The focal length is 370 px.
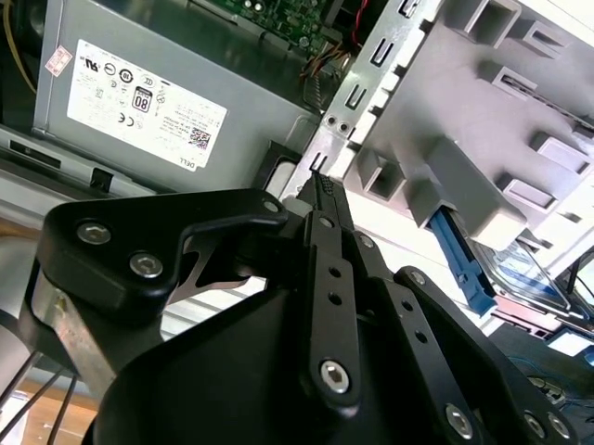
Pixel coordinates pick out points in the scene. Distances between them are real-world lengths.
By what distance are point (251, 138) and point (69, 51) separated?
0.320 feet

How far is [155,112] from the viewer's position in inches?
7.57

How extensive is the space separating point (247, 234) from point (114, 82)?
0.133 metres

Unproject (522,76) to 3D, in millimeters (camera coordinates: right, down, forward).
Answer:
(196, -124, 314)

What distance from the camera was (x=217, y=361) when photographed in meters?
0.063

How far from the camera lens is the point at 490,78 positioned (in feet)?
0.991

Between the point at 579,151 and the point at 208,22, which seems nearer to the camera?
the point at 208,22

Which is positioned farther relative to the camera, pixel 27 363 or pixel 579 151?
pixel 27 363

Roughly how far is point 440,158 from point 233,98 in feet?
0.733

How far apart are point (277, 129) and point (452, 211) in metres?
0.218

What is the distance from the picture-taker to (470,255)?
0.288 meters

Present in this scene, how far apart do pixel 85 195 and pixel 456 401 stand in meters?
0.210

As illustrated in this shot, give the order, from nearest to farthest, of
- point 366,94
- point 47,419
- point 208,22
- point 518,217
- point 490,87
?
point 366,94, point 518,217, point 208,22, point 490,87, point 47,419

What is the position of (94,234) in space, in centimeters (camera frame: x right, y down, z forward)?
(-4.2, 0.3, 7.5)

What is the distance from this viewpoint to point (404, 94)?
12.94 inches

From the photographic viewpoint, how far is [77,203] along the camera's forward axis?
0.081 metres

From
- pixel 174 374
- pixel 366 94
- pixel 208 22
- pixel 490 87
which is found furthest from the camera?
pixel 490 87

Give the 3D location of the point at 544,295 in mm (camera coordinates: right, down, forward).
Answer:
(191, 58, 280)

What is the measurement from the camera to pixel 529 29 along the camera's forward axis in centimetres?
27.7

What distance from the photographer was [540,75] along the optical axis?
31.3 centimetres

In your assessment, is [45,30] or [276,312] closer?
[276,312]

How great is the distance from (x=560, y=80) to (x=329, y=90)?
224 mm

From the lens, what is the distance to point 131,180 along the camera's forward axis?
20.7cm
